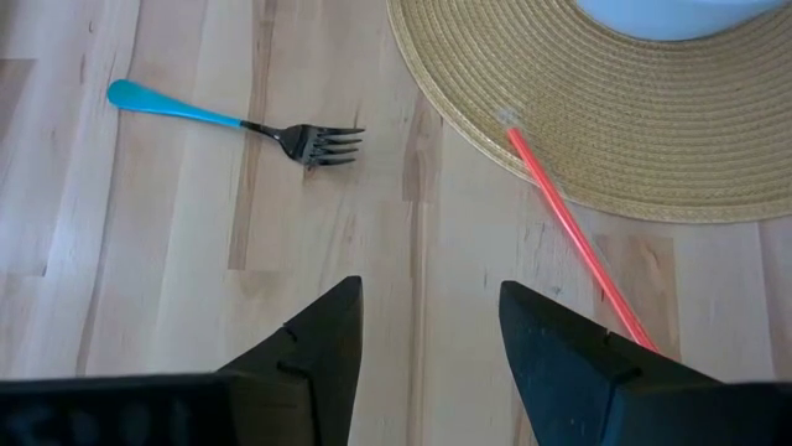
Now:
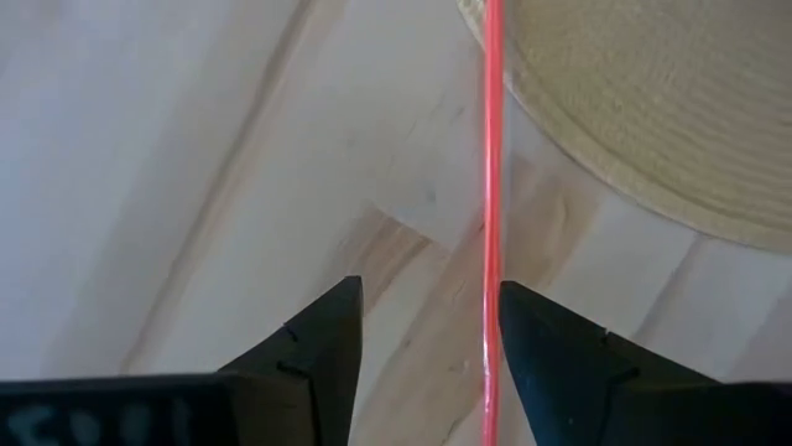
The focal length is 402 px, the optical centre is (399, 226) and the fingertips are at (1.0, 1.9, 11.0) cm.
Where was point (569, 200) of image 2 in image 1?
[650, 245]
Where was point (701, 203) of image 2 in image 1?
[742, 202]
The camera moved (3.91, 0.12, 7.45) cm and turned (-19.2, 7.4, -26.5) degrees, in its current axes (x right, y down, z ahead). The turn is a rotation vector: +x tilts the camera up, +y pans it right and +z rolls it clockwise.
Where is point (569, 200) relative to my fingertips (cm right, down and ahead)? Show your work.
Same point in image 1: (650, 245)
Lens distortion: small
With the camera's turn undone = (650, 245) rotated by (19.2, -7.4, 26.5) degrees = (581, 209)
Parallax in x = 581 - 569 = 12 px
Pixels from centre = 581 - 399 = 182 px
Depth = (focal length * move right - pixels from centre * move ahead) / parallax = (402 * 3.91 - 182 * 7.45) / 12 = (1571.82 - 1355.9) / 12 = 215.92 / 12 = 18.0 cm
Right of the camera = (x - centre x) * depth / focal length = (569 - 399) * 18.0 / 402 = 7.6 cm
Down from the camera = (y - centre y) * depth / focal length = (200 - 226) * 18.0 / 402 = -1.2 cm
From the fingertips = (right, down, depth) - fingertips = (7.6, -1.2, 18.0) - (1.0, 1.9, 11.0) = (6.6, -3.1, 7.0) cm
Between the fingers? no
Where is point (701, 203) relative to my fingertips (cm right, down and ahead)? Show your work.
Same point in image 1: (742, 202)
Lens distortion: small
With the camera's turn undone = (742, 202) rotated by (19.2, -7.4, 26.5) degrees = (672, 211)
Parallax in x = 672 - 701 = -29 px
Pixels from centre = 672 - 399 = 273 px
Depth = (focal length * move right - pixels from centre * move ahead) / parallax = (402 * 3.91 - 273 * 7.45) / (-29) = (1571.82 - 2033.85) / (-29) = -462.03 / (-29) = 15.9 cm
Right of the camera ≈ 12.1 cm
Down from the camera ≈ -0.9 cm
From the fingertips = (right, down, depth) - fingertips = (12.1, -0.9, 15.9) - (1.0, 1.9, 11.0) = (11.1, -2.8, 4.9) cm
Between the fingers? no
